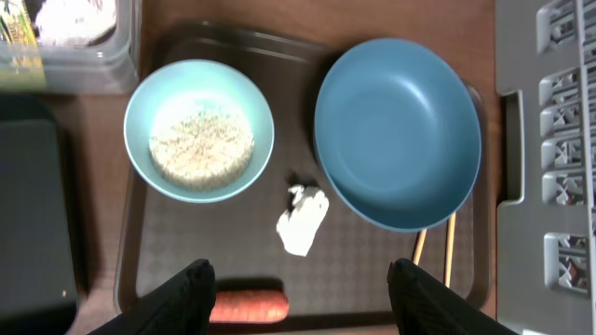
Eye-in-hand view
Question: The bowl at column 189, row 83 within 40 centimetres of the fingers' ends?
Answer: yes

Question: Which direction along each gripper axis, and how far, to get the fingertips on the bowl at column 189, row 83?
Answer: left 9.9 centimetres, then up 2.2 centimetres, then forward 20.6 centimetres

